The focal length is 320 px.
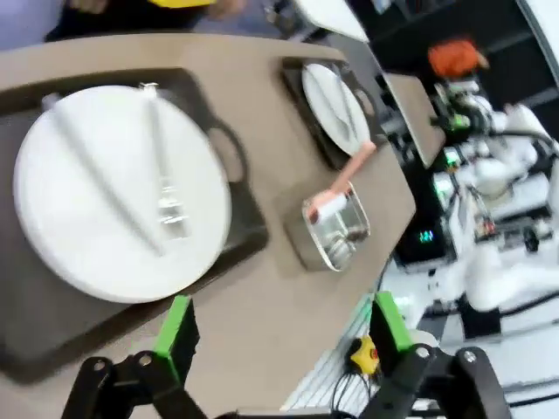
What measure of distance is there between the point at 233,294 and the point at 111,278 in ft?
0.558

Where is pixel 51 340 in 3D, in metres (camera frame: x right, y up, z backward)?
(-0.217, -0.121, -0.230)

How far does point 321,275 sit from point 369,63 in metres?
3.672

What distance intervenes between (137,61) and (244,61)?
0.236m

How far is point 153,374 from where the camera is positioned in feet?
0.282

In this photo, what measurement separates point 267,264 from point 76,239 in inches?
10.77

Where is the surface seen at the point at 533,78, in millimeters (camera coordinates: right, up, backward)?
(2425, 1297, -2111)

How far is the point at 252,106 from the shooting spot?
54.4 centimetres

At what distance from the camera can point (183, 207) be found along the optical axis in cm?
36.9

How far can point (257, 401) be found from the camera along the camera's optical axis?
14.91 inches

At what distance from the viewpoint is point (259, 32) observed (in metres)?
2.059

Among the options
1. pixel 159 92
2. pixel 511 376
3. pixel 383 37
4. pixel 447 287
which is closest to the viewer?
pixel 159 92

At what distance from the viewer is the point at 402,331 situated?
108mm

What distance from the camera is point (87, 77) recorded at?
12.17 inches

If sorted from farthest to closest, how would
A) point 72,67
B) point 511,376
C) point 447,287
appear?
point 511,376
point 447,287
point 72,67

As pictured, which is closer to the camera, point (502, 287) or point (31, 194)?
point (31, 194)

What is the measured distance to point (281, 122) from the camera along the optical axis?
1.943 feet

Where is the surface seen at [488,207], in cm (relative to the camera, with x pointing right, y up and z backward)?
(199.4, 6.6, -256.1)

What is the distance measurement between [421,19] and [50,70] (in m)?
3.515

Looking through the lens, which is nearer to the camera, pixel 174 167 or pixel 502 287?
pixel 174 167

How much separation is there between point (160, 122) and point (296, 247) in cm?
28.4

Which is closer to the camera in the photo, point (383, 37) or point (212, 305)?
point (212, 305)

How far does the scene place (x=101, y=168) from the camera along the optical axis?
308mm
